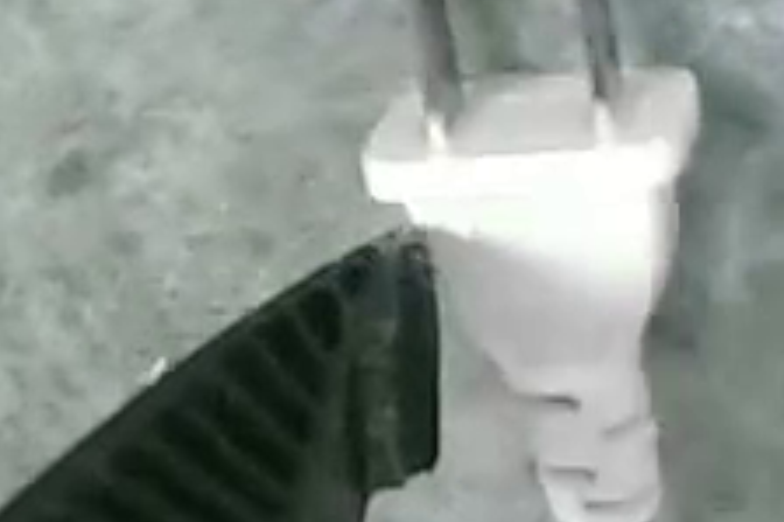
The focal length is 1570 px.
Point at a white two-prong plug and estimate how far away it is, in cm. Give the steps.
Pixel: (533, 176)
Edge pixels: (398, 206), (673, 234)
Apparent size = sqrt((673 - 398)^2 + (234 - 206)^2) = 276 px
Real size ≈ 2.0 cm
Distance from the camera = focal length * real size / apparent size = 1570 * 2.0 / 276 = 11.4 cm
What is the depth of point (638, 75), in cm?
12.3
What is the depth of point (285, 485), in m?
0.100
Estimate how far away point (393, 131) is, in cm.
12.2
